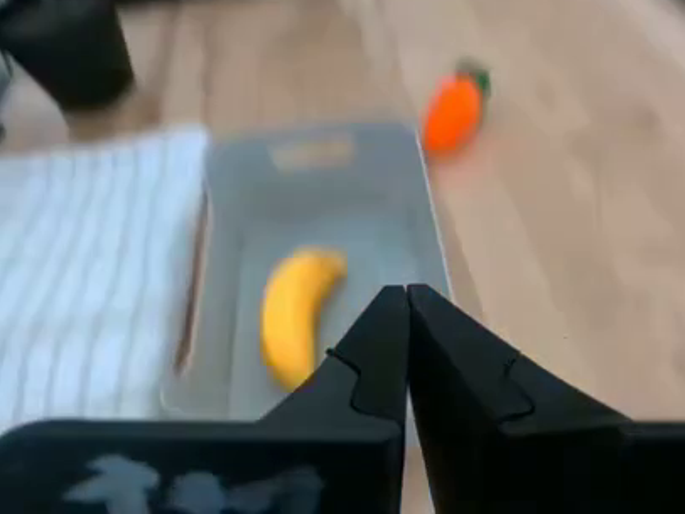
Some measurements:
Aiming the tool tip at the banana without moving forward requires four centimetres to the left and eleven centimetres down.
In the pointing direction, the distance still to close between the jaws and the carrot is thirty-three centimetres.
Along where the gripper points, the separation between its tips and the banana is seventeen centimetres.
I need to move sideways to line up with the carrot, and the move is seven centimetres to the right.
